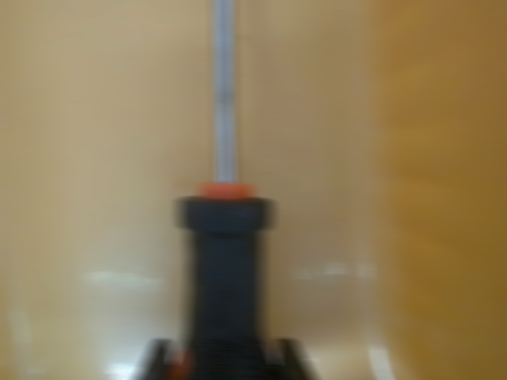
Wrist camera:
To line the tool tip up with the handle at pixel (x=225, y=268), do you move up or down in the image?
up
